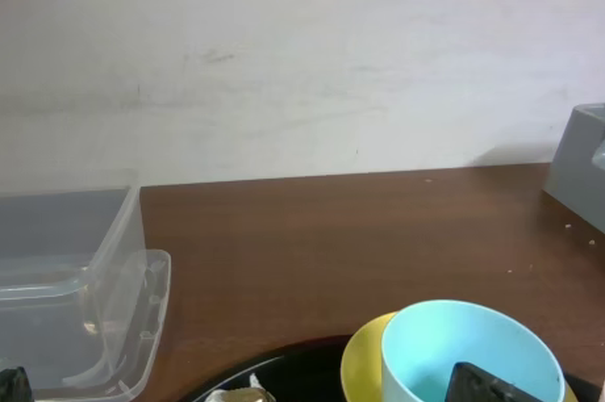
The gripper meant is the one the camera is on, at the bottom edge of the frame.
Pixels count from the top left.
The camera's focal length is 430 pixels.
the light blue cup @ (442, 333) sideways correction = right by 4.3 inches
jaw tips to the bowl @ (363, 350) forward along the gripper's pointing direction = 5.4 inches
L/R of the bowl @ (363, 350) w.r.t. gripper = right
the light blue cup @ (442, 333) approach depth from the jaw tips = 4.6 inches
